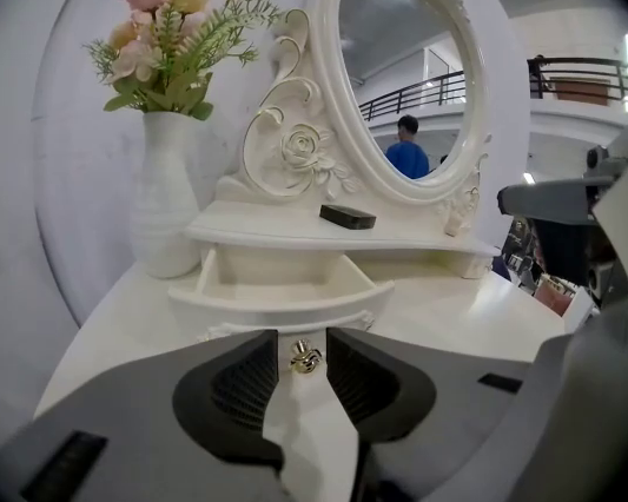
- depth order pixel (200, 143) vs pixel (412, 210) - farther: Pixel (412, 210).
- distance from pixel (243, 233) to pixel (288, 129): 186mm.
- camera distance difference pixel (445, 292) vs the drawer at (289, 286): 99mm.
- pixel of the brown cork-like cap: Brown cork-like cap not found.
